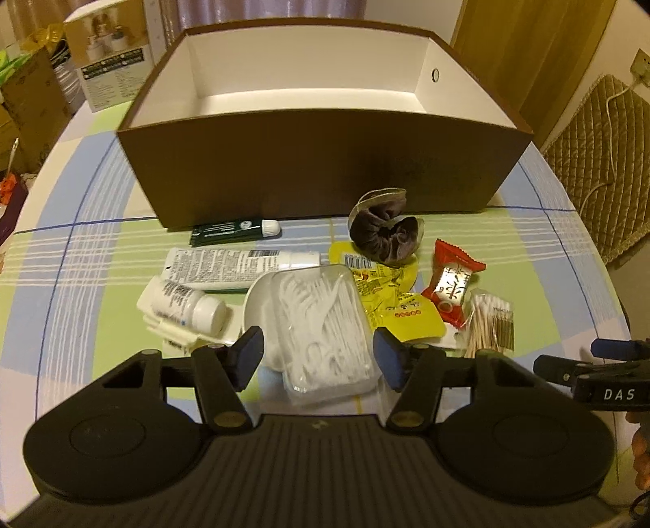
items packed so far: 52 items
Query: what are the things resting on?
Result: a table with a checked cloth
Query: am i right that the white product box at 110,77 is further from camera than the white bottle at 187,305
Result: yes
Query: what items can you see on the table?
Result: there's a big brown box, a dark scrunchie, two tubes, a white bottle, yellow packets, a red packet, a clear container of white picks and a bundle of thin sticks.
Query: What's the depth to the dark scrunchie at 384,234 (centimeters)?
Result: Estimated at 24.2 cm.
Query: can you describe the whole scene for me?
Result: a big open box, brown outside and white inside, sits towards the back of a table. in front of it is a loose cluster of small things like tubes, packets, a bottle and a scrunchie. a black gripper reaches in from the bottom, and there are some cardboard boxes off to the left.
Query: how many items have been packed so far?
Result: 52 items
